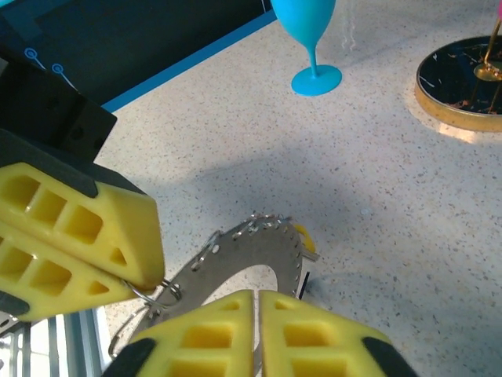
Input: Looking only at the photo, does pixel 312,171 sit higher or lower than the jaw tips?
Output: Higher.
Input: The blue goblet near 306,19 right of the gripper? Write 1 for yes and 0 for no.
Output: 1
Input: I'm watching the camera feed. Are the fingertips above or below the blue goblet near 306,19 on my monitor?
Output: Below.
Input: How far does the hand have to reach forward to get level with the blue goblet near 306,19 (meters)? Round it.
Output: ~0.34 meters.
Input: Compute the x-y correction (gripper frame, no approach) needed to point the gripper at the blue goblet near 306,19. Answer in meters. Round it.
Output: 0.06 meters right, 0.10 meters up.
